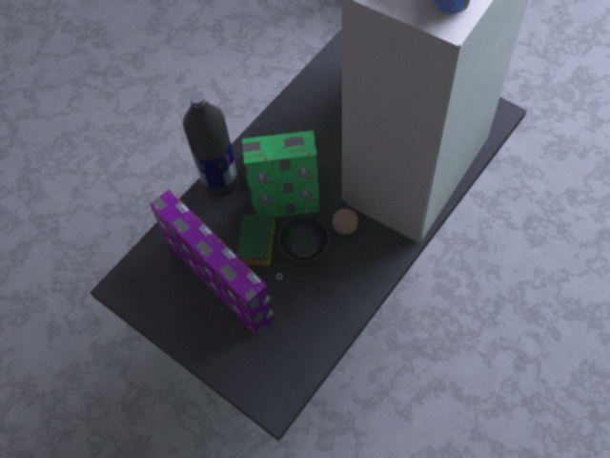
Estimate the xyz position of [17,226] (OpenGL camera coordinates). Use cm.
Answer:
(-97.0, 0.8, -245.5)

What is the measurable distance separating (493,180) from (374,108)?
126.6 cm

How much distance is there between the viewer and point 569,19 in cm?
278.1

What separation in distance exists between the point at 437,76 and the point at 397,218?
484mm

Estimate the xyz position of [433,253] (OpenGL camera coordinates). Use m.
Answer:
(0.412, -0.078, -2.337)

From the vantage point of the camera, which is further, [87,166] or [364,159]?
[87,166]

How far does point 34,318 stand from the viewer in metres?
2.29

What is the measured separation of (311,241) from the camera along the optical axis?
161.1 centimetres

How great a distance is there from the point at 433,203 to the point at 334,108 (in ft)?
1.39

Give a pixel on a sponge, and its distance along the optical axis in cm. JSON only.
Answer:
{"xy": [256, 239], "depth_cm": 158.0}

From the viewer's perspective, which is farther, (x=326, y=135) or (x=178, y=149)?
(x=178, y=149)

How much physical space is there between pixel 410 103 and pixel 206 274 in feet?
1.82

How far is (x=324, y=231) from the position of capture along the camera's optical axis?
1594 millimetres

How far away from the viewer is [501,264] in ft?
7.57

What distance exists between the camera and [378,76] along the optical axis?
1220 mm

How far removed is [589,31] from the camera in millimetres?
2747

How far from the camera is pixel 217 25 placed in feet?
9.35
